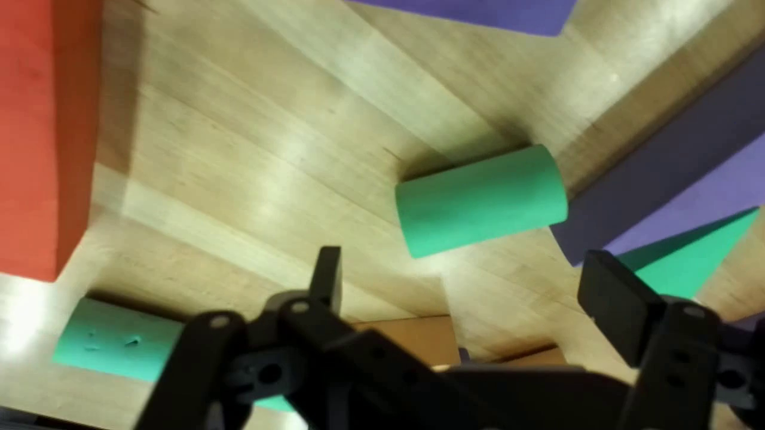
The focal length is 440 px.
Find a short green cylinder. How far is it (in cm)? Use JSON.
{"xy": [481, 200], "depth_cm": 19.7}
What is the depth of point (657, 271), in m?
0.232
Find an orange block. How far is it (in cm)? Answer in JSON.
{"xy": [412, 337], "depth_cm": 29.7}
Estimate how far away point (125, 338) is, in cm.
25.8
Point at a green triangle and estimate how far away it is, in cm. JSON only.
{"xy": [698, 256], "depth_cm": 22.3}
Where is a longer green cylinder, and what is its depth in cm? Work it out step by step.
Position in the image: (119, 337)
Opposite edges: (109, 373), (126, 308)
Apparent size = √((126 − 109)² + (373 − 308)²) = 67 px
True size ≈ 3.8 cm
Distance = focal length × true size / apparent size = 440 × 3.8 / 67 = 25.0 cm
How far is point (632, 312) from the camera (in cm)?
12.9
